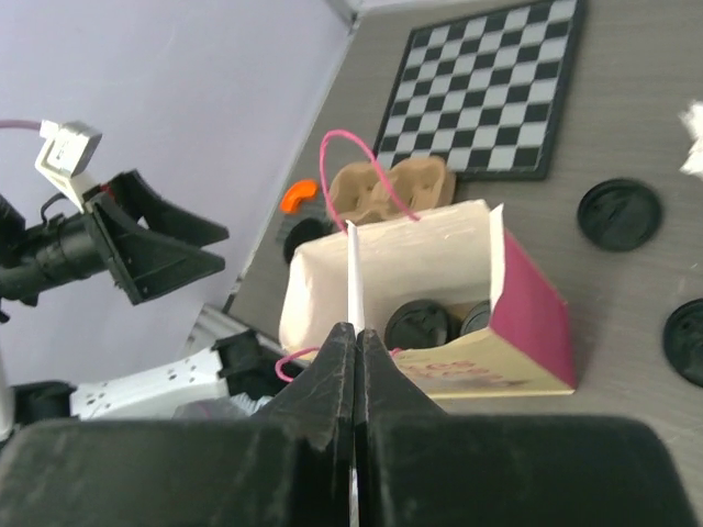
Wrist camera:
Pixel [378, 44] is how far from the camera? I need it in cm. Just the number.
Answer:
96.5
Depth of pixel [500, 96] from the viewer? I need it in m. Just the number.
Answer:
0.717
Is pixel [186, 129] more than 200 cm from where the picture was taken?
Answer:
Nope.
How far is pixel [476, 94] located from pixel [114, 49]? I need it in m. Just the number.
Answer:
0.586
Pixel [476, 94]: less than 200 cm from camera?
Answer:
Yep.
